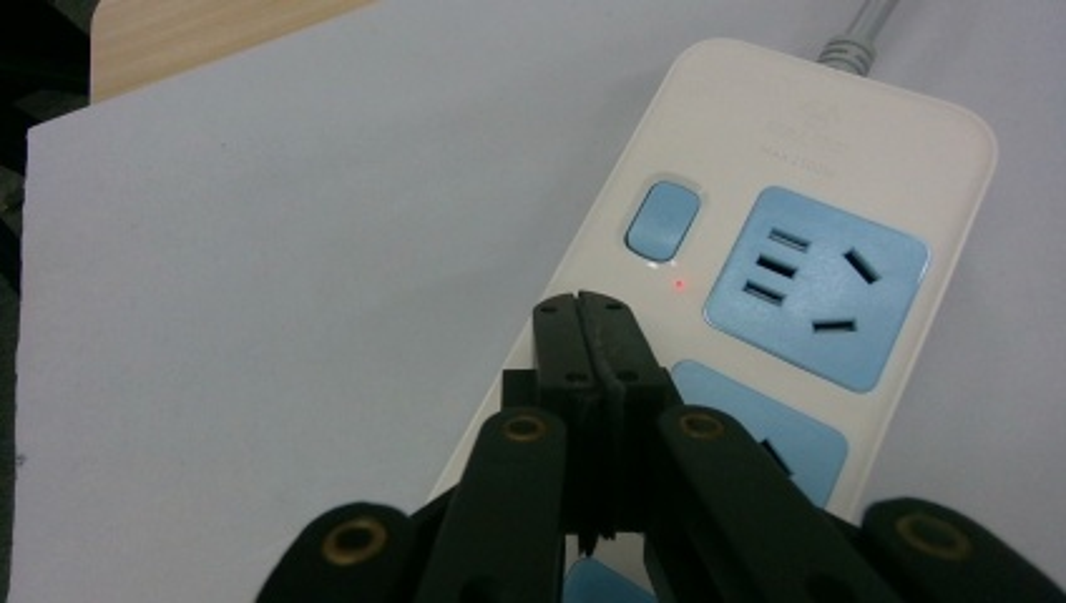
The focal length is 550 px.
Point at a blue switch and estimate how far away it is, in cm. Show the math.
Location: (662, 217)
Edges: (643, 257), (679, 185)
Span in pixels = √((679 − 643)² + (257 − 185)²) = 80 px
True span ≈ 1.8 cm
Depth = focal length × true span / span in pixels = 550 × 1.8 / 80 = 12.4 cm
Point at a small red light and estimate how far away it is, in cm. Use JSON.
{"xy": [680, 285], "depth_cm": 11.2}
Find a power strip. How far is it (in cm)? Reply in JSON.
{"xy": [780, 290], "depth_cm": 10.8}
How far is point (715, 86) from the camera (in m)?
0.125
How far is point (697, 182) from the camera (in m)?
0.118
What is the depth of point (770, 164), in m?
0.116
